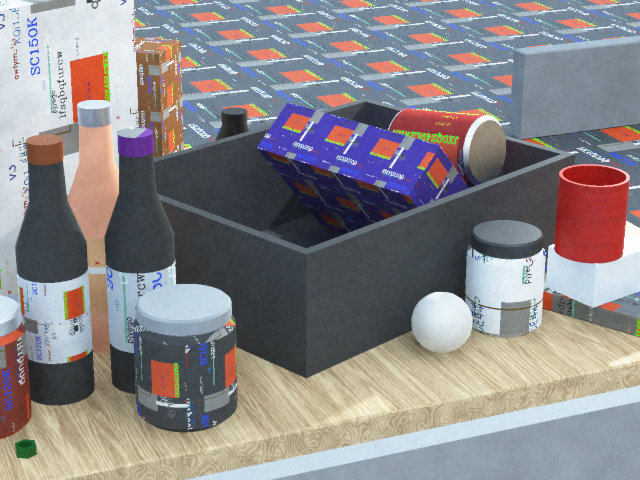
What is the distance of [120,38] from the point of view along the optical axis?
1489 mm

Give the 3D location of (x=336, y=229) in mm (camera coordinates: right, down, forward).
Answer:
(18, -12, 1665)

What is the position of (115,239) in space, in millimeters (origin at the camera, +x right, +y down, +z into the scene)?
(-174, 0, 1263)

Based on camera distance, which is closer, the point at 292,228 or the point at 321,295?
the point at 321,295

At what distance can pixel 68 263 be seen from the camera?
49.04 inches

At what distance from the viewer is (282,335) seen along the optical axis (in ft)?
4.416

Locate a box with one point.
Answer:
[355, 168]

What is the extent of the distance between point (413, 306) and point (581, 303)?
0.168m

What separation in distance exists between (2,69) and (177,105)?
0.267 metres

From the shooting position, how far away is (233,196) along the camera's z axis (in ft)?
5.333

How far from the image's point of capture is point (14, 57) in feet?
4.588

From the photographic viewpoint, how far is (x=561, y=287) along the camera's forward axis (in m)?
1.465

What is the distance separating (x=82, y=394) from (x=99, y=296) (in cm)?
10.8

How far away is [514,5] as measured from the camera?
5589mm

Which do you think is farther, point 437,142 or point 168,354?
point 437,142

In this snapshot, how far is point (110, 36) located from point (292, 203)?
1.062 ft

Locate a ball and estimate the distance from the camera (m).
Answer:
[441, 322], 1.356 m

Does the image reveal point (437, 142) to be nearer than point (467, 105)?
Yes

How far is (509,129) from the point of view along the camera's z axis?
4115 mm
